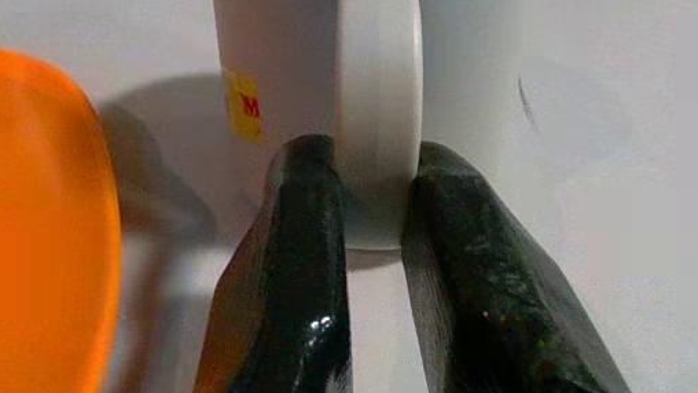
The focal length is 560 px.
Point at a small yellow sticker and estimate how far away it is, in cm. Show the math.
Location: (239, 106)
Opposite edges: (238, 73), (247, 140)
Apparent span = sqrt((247 - 238)**2 + (140 - 73)**2) = 68 px
Physical span ~ 1.8 cm
Depth = focal length * physical span / apparent span = 560 * 1.8 / 68 = 14.8 cm
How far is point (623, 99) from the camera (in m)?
0.202
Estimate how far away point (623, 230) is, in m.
0.150
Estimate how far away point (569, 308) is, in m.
0.062
